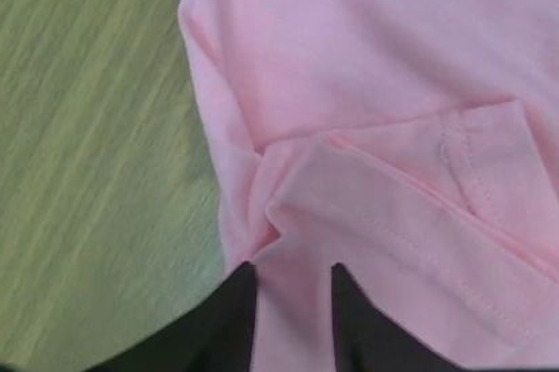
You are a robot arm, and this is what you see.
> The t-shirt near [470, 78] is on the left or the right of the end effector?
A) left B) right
B
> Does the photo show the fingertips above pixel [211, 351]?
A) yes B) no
A
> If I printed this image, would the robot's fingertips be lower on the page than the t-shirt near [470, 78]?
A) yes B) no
A
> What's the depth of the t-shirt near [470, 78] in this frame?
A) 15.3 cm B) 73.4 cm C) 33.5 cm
A
